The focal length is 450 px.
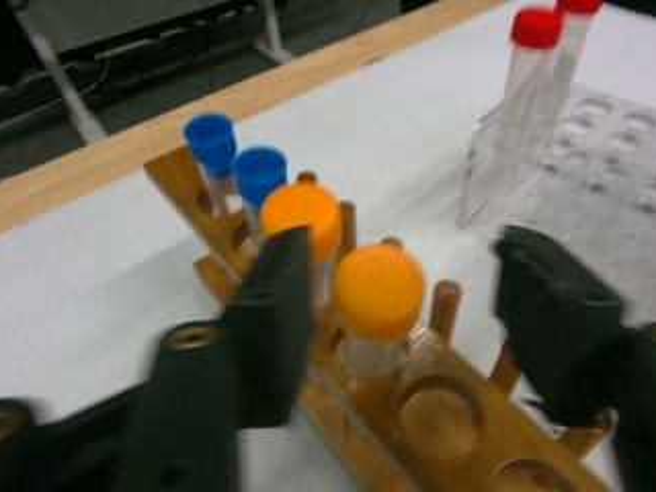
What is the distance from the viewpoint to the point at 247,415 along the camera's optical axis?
79 mm

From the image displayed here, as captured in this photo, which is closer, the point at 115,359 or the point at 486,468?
the point at 486,468

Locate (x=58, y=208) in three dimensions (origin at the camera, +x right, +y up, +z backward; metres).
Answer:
(-0.188, 0.027, -0.327)

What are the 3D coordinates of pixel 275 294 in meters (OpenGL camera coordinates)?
(-0.008, -0.008, -0.074)

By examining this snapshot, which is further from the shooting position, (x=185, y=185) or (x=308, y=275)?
(x=185, y=185)

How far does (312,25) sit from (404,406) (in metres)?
2.19

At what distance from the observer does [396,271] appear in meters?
0.09

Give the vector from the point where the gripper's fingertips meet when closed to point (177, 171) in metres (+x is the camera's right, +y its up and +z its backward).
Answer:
(-0.084, 0.040, -0.087)

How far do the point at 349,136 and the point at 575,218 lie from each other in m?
0.19

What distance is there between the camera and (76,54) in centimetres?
183.9

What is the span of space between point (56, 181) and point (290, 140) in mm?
196

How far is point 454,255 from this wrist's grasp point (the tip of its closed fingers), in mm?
161

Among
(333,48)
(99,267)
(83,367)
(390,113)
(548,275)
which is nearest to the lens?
(548,275)

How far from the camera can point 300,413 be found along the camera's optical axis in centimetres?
20.9

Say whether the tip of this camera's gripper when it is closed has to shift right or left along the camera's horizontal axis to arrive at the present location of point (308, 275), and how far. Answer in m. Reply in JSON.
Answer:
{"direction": "left", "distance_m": 0.023}

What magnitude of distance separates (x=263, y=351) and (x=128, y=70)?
2.07 metres

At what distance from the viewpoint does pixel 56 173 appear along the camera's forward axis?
390mm

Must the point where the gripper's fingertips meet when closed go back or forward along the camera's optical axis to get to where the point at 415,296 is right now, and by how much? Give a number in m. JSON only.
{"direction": "back", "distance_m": 0.021}

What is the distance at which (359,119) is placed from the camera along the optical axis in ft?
1.21

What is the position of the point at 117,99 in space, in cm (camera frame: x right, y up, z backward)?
(-77.6, 54.6, -172.0)

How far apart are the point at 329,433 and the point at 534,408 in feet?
0.31

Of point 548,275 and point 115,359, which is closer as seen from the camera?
point 548,275

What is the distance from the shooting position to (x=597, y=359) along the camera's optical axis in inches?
2.71

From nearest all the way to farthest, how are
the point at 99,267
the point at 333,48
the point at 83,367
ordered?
the point at 83,367
the point at 99,267
the point at 333,48

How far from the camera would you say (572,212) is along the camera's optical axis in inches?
8.45

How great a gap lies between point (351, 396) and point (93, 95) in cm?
194.1

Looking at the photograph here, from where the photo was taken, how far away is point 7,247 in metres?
0.30
